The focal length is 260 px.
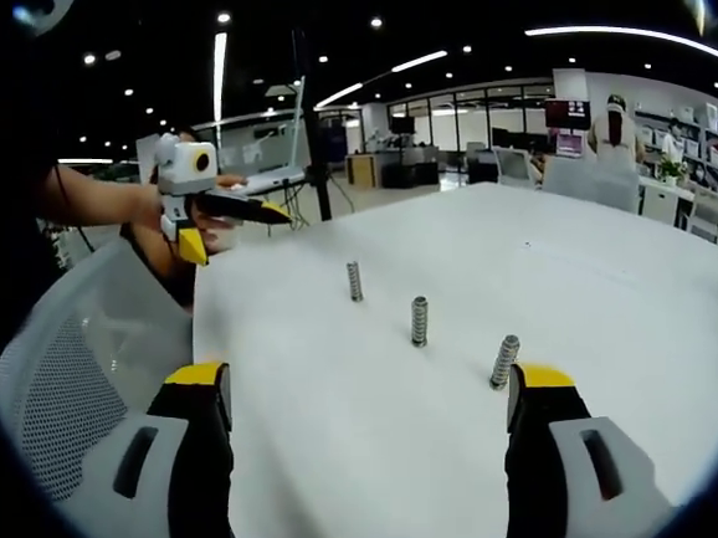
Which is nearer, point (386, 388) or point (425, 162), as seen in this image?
point (386, 388)

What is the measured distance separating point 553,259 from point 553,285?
101 mm

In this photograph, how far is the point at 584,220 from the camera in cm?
54.3

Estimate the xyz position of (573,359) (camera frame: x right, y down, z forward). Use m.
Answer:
(0.222, 0.099, 0.195)

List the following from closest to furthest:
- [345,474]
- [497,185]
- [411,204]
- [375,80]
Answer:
[345,474], [411,204], [497,185], [375,80]

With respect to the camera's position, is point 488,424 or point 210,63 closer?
point 488,424

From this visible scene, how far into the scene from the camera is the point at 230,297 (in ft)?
1.34

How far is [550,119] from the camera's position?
226.4cm

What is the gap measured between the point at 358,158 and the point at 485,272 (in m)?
5.26

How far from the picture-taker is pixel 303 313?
0.35 m

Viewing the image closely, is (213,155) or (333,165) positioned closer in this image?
(213,155)

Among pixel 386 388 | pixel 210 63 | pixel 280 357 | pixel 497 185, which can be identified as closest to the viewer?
pixel 386 388

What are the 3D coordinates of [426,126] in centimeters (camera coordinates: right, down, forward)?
(163.2, -341.1, 552.2)

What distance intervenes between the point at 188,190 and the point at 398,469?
35.8 cm

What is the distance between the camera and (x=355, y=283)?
355mm

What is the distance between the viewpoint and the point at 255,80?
3.76 metres

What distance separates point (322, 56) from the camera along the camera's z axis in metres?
3.47

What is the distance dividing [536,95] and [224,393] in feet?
21.11

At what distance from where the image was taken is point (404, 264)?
0.45 metres

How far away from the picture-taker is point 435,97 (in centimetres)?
511.0

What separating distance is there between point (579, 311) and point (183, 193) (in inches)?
20.70

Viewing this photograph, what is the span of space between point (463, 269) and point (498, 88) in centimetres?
630.3

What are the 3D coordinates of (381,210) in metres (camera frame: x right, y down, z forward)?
(0.071, -0.181, 0.802)
